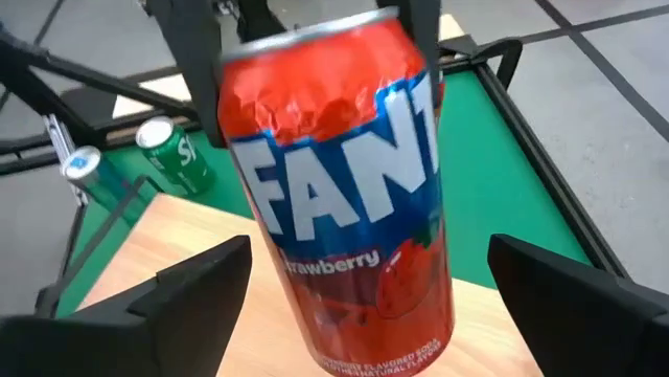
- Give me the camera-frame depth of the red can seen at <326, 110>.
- approx. 84 millimeters
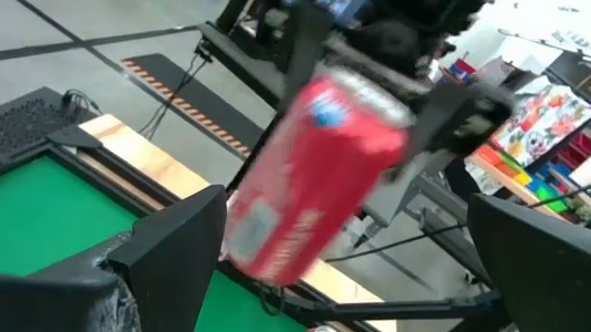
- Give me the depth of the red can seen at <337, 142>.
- approx. 161 millimeters
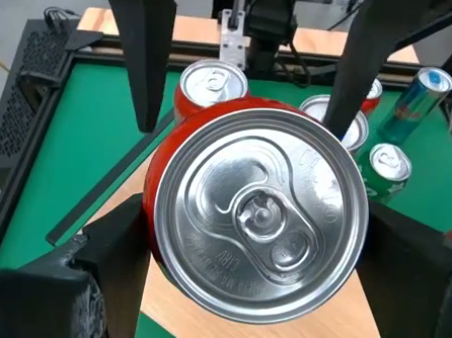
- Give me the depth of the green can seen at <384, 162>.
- approx. 415 millimeters
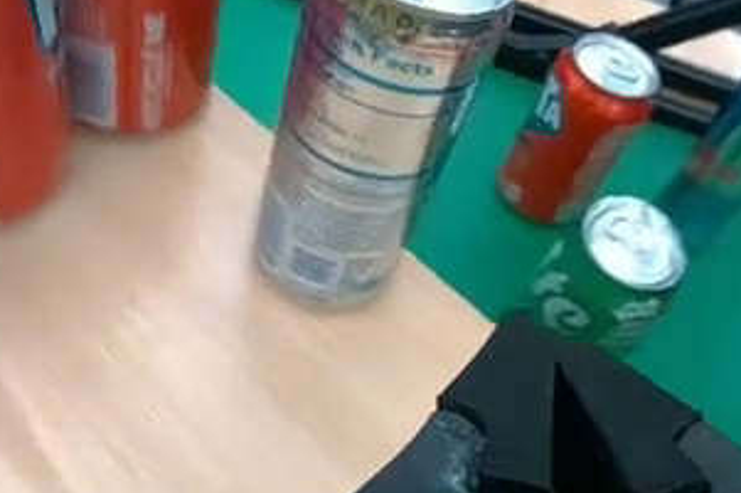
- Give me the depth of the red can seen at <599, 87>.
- approx. 462 millimeters
